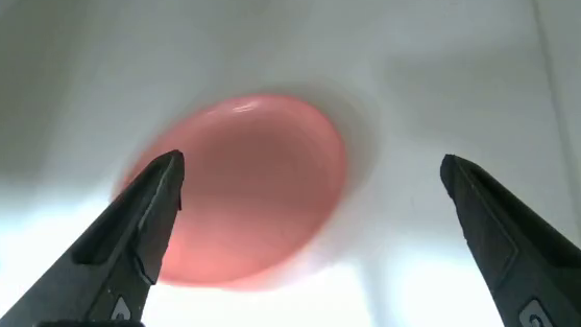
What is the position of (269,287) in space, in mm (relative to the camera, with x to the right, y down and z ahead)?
(-14, 81, 221)

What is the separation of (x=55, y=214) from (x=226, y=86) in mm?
198

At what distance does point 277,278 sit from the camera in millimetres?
224

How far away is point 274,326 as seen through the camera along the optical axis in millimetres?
206

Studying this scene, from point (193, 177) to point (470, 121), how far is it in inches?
8.90

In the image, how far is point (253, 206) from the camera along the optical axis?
254 millimetres

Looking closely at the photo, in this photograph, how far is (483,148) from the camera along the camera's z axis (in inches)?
9.83

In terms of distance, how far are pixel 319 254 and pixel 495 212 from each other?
14.5 cm

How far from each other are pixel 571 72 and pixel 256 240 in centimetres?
24.5

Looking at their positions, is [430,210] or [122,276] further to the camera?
[430,210]

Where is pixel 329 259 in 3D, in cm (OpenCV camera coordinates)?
(2.6, 6.3, 22.4)

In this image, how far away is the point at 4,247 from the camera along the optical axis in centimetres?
28.8

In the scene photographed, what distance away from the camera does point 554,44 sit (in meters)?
0.265

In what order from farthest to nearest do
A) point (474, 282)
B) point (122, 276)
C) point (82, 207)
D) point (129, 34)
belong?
point (129, 34), point (82, 207), point (474, 282), point (122, 276)

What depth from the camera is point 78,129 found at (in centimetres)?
35.7

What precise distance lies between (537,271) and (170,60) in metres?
0.402

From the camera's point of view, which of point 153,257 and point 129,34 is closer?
point 153,257

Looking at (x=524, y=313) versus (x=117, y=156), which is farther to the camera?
(x=117, y=156)

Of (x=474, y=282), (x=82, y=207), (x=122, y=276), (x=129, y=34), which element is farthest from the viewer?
(x=129, y=34)

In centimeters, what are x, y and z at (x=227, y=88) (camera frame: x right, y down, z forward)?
(-6.4, -7.7, 35.4)

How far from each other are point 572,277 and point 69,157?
0.385 meters

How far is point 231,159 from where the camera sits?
0.933ft

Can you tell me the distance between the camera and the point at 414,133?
10.67 inches
